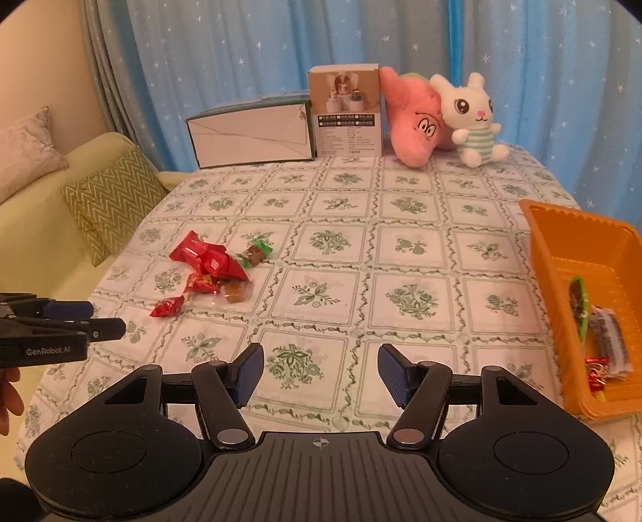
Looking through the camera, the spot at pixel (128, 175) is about 40.2 inches away.
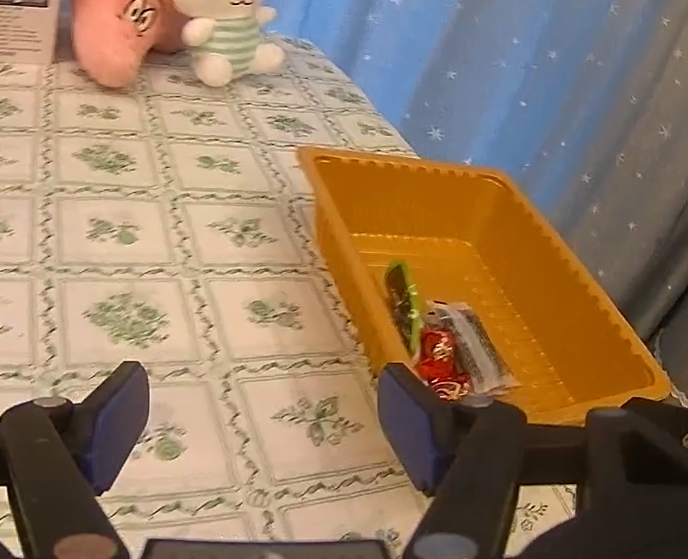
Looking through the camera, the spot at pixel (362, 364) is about 16.3 inches away.
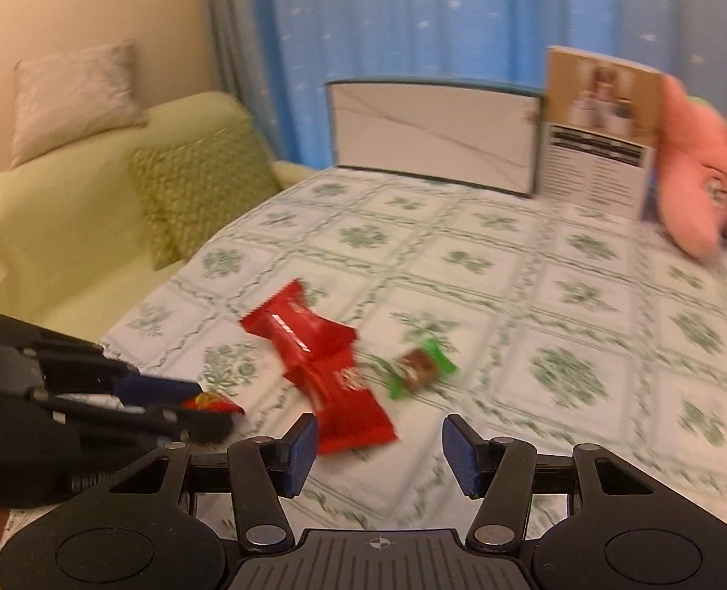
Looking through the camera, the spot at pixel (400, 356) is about 9.6 inches away.
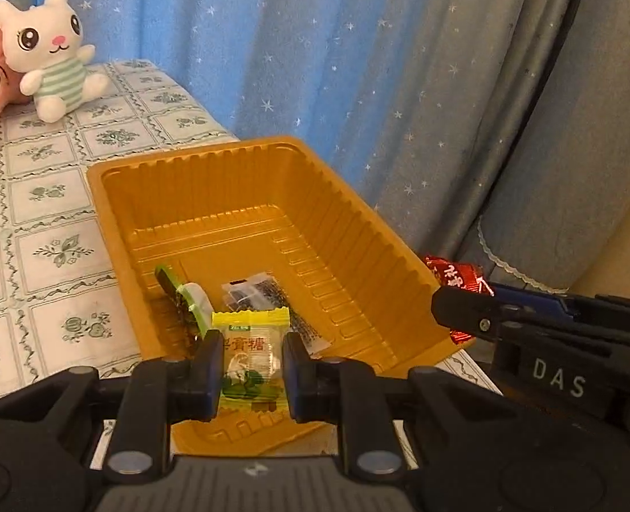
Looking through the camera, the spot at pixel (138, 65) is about 25.9 inches away.
